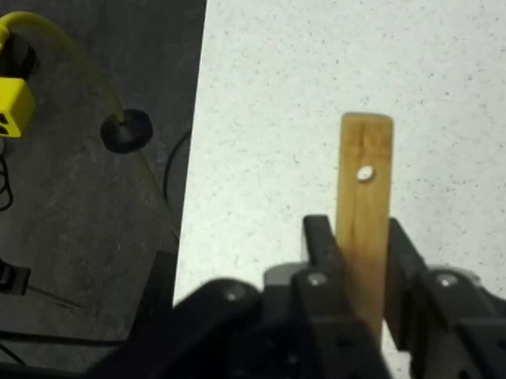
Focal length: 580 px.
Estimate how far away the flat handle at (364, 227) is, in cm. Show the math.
Physical size ~ 1.3 cm
Edges: (335, 226), (389, 228)
Size in pixels = sqrt((389 - 335)**2 + (228 - 226)**2) = 54 px
Distance from the camera = focal length * physical size / size in pixels = 580 * 1.3 / 54 = 14.0 cm
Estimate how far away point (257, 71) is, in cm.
41.1
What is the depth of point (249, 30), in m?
0.424
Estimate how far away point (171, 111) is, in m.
1.414
